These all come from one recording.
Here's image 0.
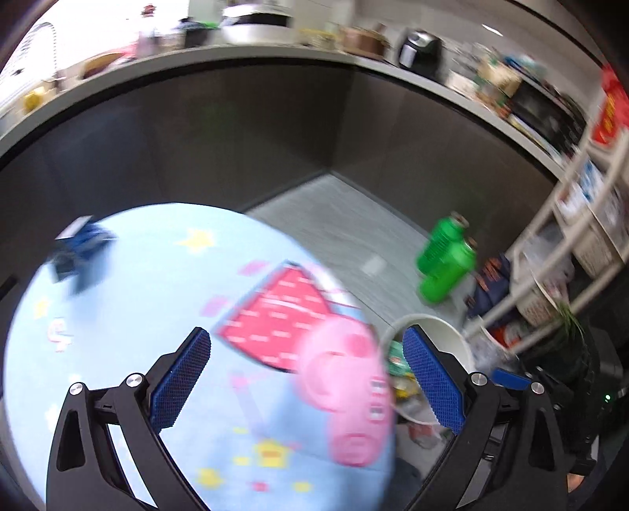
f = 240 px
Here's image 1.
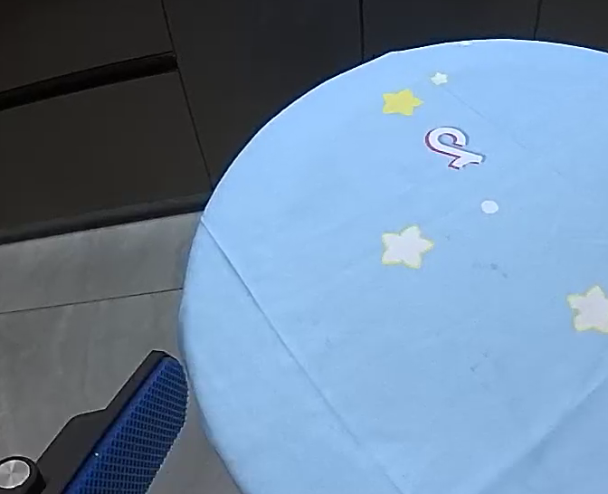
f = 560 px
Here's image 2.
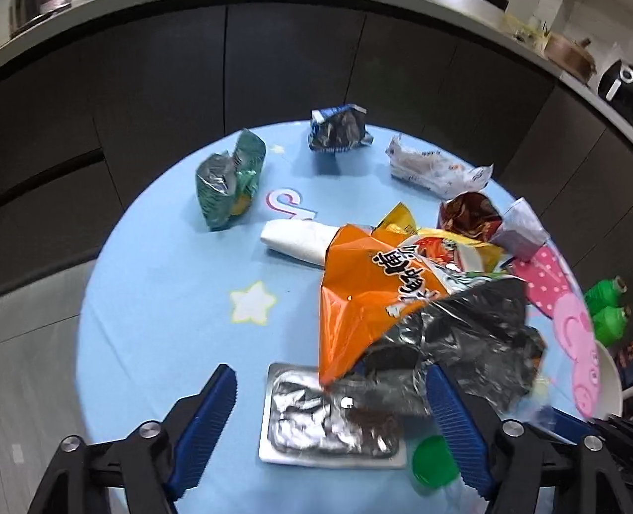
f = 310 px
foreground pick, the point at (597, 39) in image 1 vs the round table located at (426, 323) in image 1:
the round table located at (426, 323) in image 1
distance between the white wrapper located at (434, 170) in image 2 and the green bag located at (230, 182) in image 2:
231 millimetres
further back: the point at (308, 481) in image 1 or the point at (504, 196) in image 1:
the point at (504, 196) in image 1
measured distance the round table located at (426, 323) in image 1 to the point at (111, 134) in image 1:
886 millimetres
